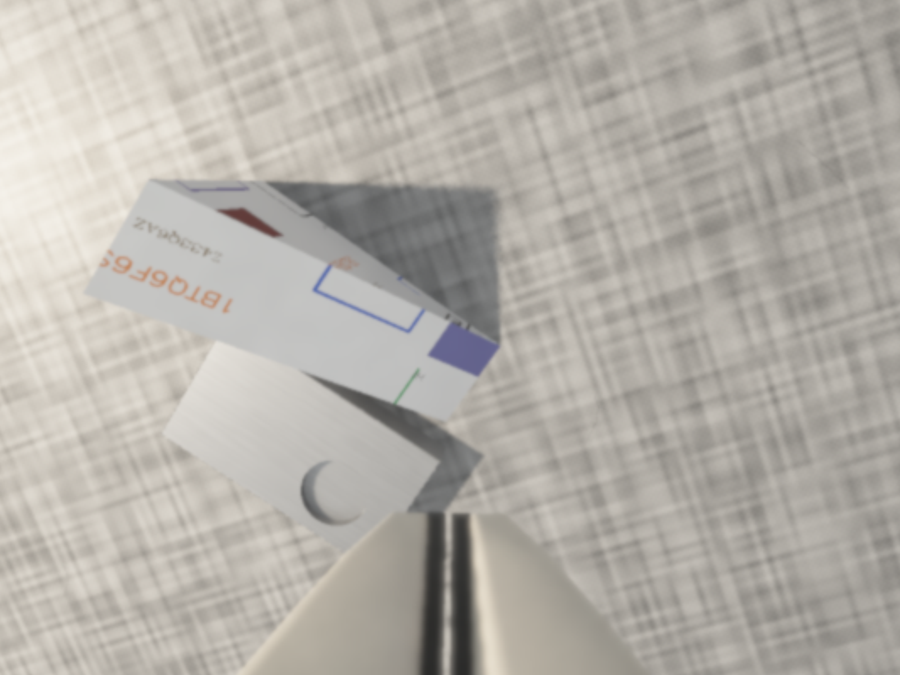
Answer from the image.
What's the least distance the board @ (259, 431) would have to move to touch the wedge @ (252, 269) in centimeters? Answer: 0.9 cm.
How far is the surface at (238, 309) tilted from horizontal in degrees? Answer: 39 deg.
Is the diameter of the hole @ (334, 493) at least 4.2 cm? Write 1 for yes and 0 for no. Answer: 0
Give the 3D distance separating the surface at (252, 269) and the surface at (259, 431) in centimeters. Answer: 9.2 cm.
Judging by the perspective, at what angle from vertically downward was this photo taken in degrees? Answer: 12 deg.
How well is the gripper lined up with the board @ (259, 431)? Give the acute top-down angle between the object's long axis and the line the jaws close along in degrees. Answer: 32 deg.
